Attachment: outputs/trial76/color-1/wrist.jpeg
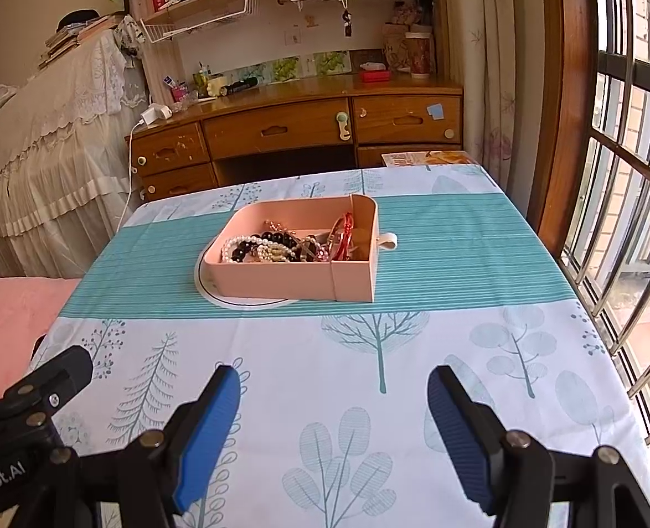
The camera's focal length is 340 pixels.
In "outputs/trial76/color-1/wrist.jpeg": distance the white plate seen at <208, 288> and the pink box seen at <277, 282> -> approx. 10.1 centimetres
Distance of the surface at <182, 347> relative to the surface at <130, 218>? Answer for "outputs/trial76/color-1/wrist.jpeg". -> approx. 41.0 centimetres
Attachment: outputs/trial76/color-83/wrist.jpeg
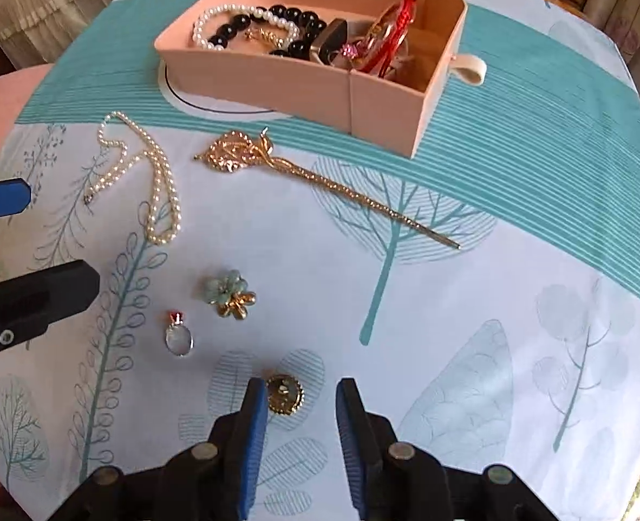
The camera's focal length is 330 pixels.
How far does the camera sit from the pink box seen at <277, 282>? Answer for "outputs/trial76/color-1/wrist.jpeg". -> approx. 33.1 centimetres
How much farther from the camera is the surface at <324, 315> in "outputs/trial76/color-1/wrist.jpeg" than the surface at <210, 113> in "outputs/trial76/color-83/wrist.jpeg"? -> 12.5 centimetres
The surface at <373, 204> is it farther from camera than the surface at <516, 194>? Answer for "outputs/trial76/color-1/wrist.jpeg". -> no
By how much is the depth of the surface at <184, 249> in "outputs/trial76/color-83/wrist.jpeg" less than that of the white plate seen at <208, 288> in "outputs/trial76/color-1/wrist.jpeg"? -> 20.9 centimetres
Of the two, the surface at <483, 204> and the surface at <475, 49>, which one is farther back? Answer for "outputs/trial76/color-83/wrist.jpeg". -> the surface at <475, 49>
